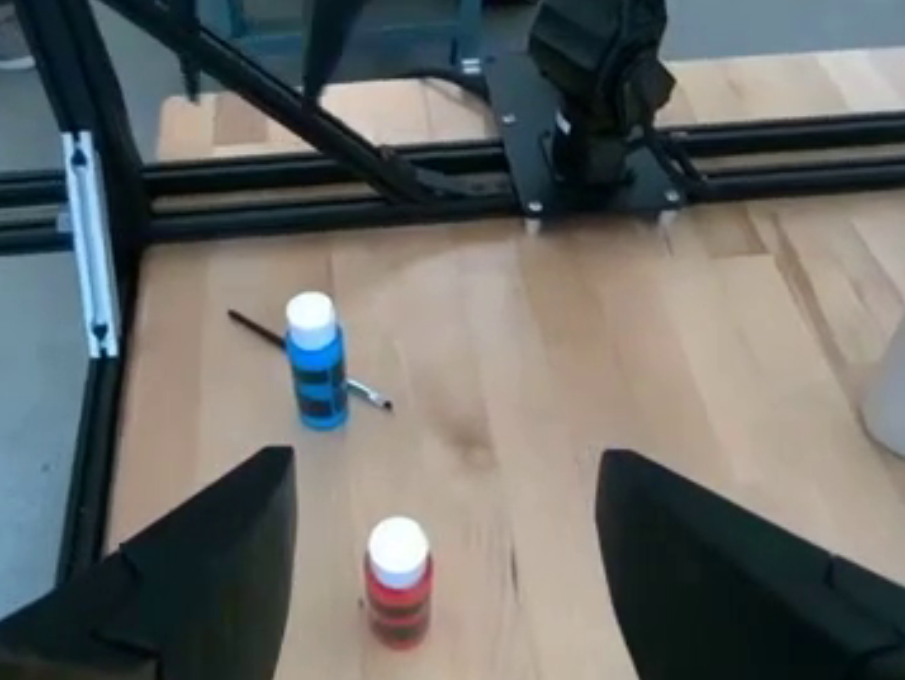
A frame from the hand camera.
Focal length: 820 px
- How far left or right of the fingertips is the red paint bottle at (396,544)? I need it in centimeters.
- 0.3 centimeters to the left
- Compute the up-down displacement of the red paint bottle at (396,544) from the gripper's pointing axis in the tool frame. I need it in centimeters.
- 16.0 centimeters down
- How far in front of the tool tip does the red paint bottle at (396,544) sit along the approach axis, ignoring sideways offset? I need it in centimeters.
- 22.0 centimeters
